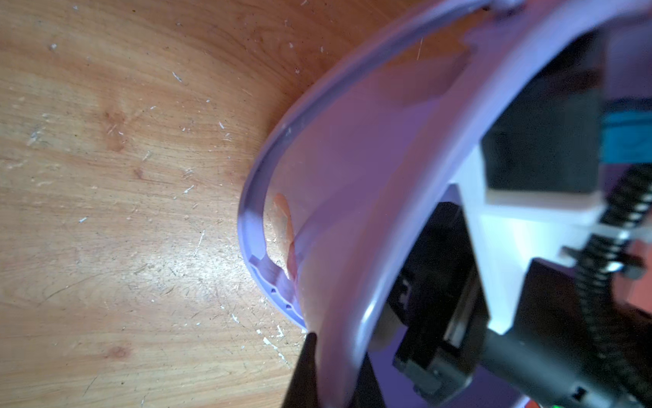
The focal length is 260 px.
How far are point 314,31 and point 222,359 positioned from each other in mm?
299

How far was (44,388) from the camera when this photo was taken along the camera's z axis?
0.201m

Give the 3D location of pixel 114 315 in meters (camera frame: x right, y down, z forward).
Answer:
(-0.166, 0.082, 0.207)

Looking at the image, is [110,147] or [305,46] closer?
[110,147]

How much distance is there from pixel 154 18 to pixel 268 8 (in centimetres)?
7.6

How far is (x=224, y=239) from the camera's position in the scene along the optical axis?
0.228 metres

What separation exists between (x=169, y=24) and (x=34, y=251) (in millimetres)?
166

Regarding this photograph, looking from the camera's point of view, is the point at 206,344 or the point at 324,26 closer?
the point at 324,26

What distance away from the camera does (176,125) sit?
189 millimetres

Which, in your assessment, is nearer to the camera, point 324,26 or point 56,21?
point 56,21

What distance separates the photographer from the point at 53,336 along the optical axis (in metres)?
0.194

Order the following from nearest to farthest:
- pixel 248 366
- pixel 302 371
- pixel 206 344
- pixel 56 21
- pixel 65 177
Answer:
pixel 302 371 → pixel 56 21 → pixel 65 177 → pixel 206 344 → pixel 248 366

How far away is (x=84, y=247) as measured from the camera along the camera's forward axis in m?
0.186

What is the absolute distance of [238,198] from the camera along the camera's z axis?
22.3 centimetres

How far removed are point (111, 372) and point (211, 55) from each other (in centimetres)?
25.0

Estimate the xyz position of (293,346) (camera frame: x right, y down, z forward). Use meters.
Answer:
(-0.037, 0.153, 0.298)

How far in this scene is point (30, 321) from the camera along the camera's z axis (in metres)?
0.185

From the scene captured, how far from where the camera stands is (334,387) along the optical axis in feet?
0.203

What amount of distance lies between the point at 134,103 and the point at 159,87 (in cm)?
1.9

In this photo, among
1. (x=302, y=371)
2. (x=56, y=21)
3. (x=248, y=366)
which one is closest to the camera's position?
(x=302, y=371)

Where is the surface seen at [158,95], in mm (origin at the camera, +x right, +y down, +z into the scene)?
(-115, -70, 179)

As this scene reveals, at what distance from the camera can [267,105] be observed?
0.695ft

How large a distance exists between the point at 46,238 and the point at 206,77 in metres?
0.147
